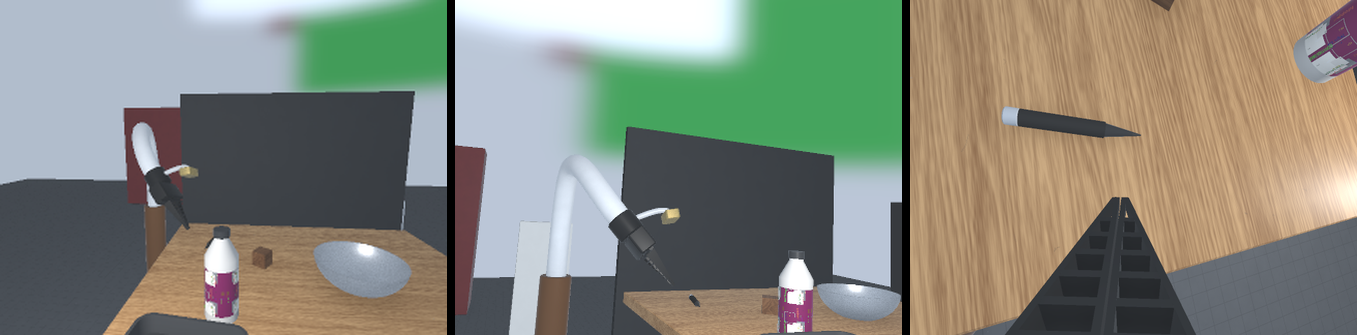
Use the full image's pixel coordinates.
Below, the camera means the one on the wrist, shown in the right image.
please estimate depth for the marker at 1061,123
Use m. 0.187 m from the camera.
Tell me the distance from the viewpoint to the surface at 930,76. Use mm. 181 mm from the camera.
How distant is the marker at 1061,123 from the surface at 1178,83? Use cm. I'd say 12.3 cm.
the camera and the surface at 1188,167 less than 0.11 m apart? no
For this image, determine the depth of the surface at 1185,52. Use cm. Looks like 24.8 cm.
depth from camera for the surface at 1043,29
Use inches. Somewhere near 8.3 in.
